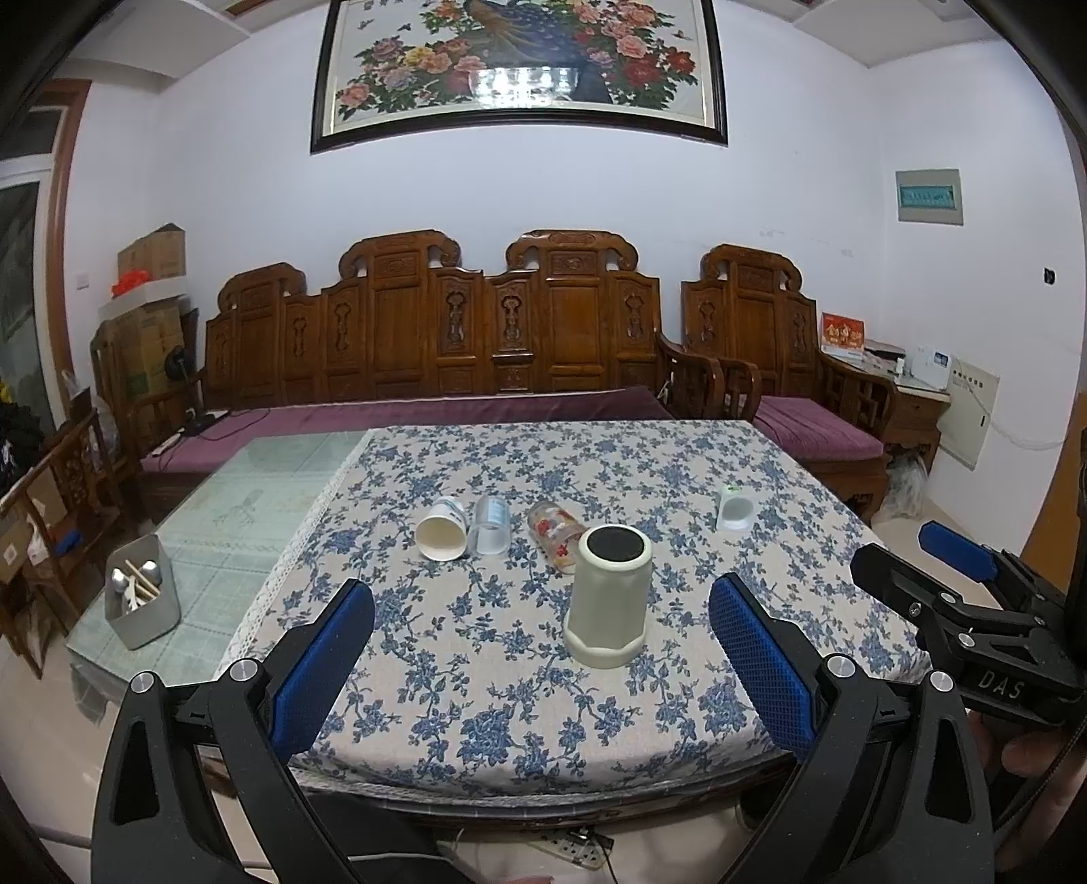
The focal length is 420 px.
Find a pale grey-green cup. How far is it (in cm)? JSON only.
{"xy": [607, 599], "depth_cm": 35.8}
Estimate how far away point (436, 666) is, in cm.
39.3
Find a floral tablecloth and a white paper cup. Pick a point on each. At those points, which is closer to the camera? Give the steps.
Floral tablecloth: pixel (476, 681), depth ≈ 38.0 cm
White paper cup: pixel (443, 529), depth ≈ 54.2 cm
Compare the depths: 38.0 < 54.2
Closer: floral tablecloth
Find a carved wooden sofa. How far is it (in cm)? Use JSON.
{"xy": [435, 341], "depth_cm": 157.5}
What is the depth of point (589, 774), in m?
0.30
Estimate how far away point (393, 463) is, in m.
0.82
